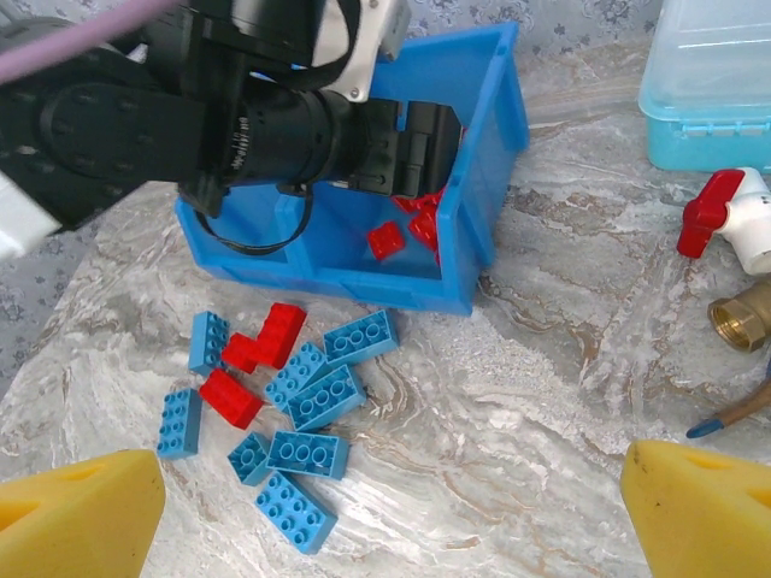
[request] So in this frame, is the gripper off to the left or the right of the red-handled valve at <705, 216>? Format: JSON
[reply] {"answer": "left"}
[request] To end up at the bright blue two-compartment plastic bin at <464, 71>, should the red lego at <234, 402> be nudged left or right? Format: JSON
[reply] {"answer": "right"}
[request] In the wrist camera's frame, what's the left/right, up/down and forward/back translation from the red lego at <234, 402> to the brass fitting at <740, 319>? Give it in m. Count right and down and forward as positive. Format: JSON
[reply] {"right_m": 0.368, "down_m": -0.088, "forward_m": -0.146}
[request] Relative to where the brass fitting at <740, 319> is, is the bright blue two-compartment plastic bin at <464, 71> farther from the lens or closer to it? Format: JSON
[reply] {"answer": "farther"}
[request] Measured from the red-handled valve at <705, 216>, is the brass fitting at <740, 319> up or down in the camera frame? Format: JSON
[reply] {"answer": "down"}
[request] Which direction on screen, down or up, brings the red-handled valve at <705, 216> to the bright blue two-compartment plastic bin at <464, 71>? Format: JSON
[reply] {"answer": "up"}
